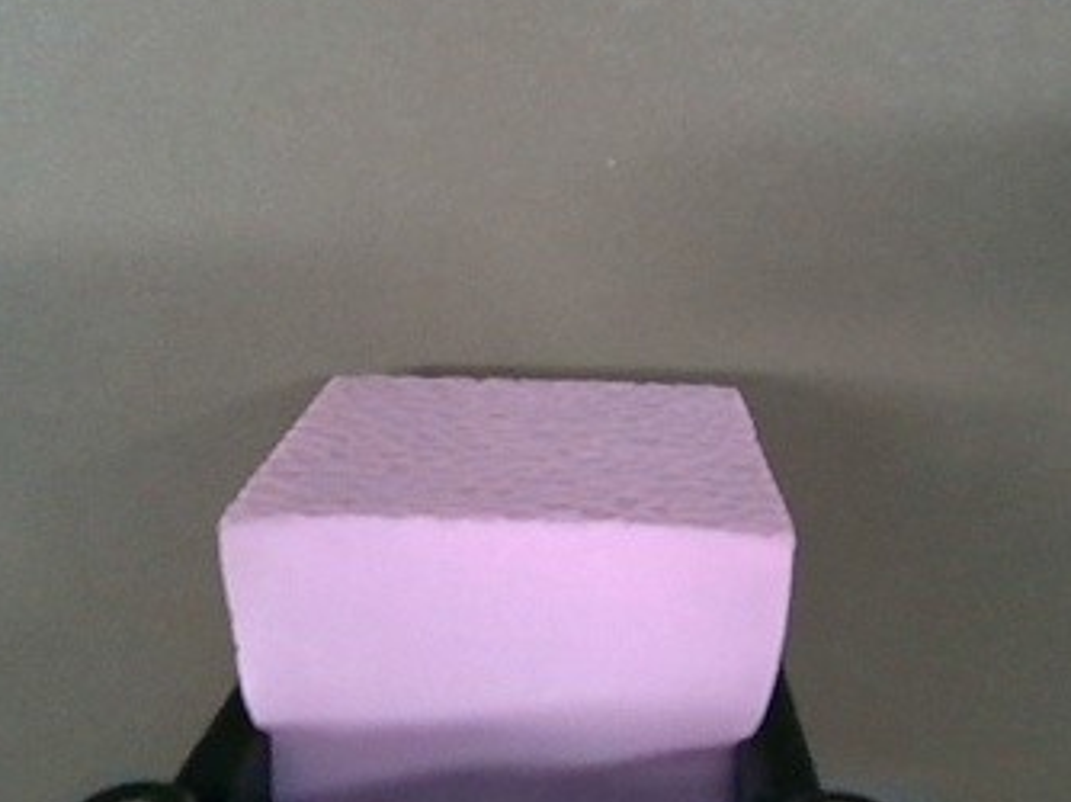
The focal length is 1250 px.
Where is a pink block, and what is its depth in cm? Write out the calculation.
Location: (505, 591)
Opposite edges: (251, 705), (761, 705)
Size in pixels = 761 - 251 = 510 px
Physical size: about 5.4 cm
Depth = focal length * physical size / size in pixels = 1250 * 5.4 / 510 = 13.2 cm
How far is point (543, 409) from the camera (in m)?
0.17
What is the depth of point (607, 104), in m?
0.19
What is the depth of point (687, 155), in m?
0.19
